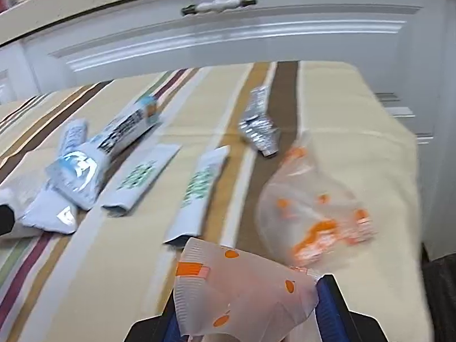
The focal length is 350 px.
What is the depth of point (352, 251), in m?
0.170
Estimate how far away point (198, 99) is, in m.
0.361
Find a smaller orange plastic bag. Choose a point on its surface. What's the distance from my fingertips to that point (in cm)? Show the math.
Where the fingertips would meet: pixel (256, 299), depth ≈ 12.9 cm
Smaller orange plastic bag: pixel (306, 215), depth ≈ 15.7 cm
Ahead = object depth − fingertip depth = 15.7 − 12.9 = 2.8 cm
Right of the fingertips ≈ 2.3 cm
Down from the fingertips ≈ -3.1 cm
Straight-line distance = √(ahead² + right² + down²) = √(2.8² + 2.3² + (-3.1)²) = 4.8 cm
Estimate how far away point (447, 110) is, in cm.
58.5
